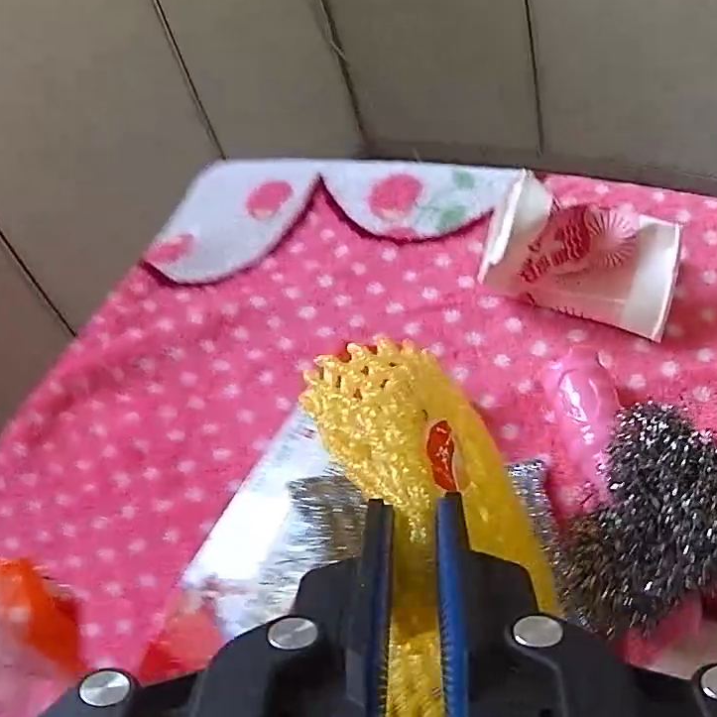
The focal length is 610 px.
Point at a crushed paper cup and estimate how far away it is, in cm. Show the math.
Position in the image: (582, 263)
Edges: (565, 314), (599, 206)
Apparent size = sqrt((599 - 565)**2 + (314 - 206)**2) = 113 px
Real size ~ 4.8 cm
Depth = focal length * real size / apparent size = 610 * 4.8 / 113 = 25.9 cm
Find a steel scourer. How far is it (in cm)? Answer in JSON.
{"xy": [676, 508], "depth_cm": 15.1}
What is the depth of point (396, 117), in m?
1.15
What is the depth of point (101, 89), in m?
0.65
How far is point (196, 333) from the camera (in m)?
0.29
